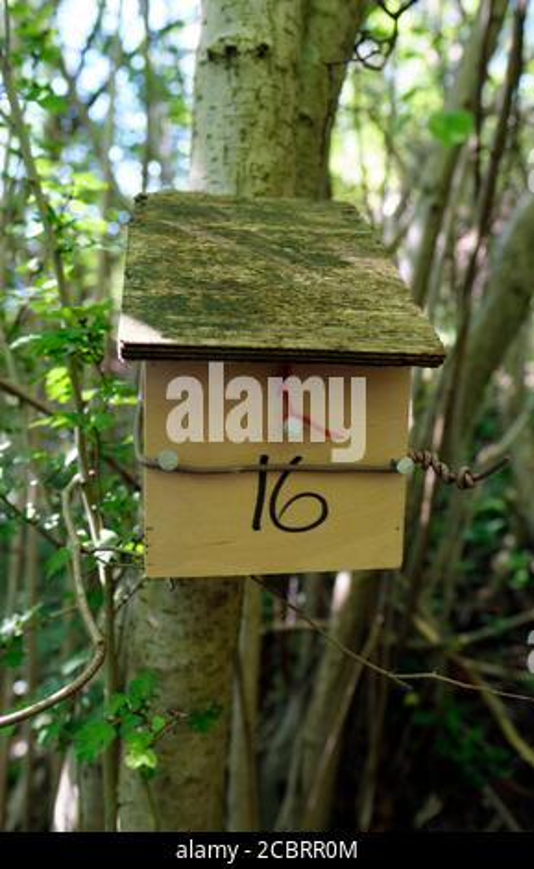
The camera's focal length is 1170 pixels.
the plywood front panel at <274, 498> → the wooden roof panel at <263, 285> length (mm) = 126
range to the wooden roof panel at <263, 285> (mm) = 684
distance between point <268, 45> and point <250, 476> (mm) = 319
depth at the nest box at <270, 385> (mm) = 687
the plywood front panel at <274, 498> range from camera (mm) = 700
